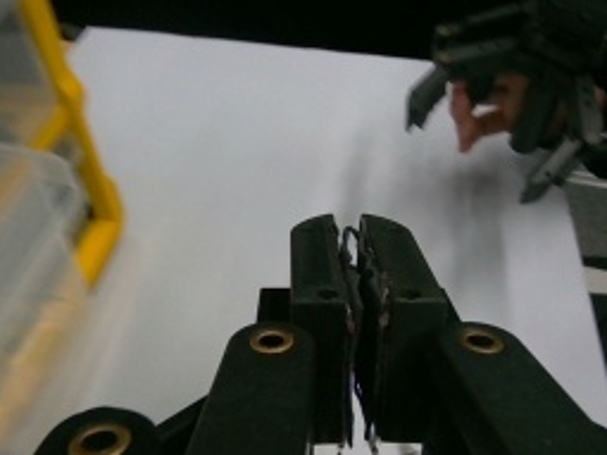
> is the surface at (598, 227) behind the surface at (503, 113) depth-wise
Yes
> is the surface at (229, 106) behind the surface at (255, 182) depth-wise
Yes
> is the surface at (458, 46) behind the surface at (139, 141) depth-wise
No
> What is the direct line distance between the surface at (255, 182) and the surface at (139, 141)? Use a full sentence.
In the real scene, the surface at (255, 182) and the surface at (139, 141) are separated by 4.6in, point to point.
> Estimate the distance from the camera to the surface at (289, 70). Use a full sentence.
The z-distance from the camera to the surface at (289, 70) is 21.3in.
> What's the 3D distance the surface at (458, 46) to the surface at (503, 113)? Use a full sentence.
The vector from the surface at (458, 46) to the surface at (503, 113) has a length of 3.8in.
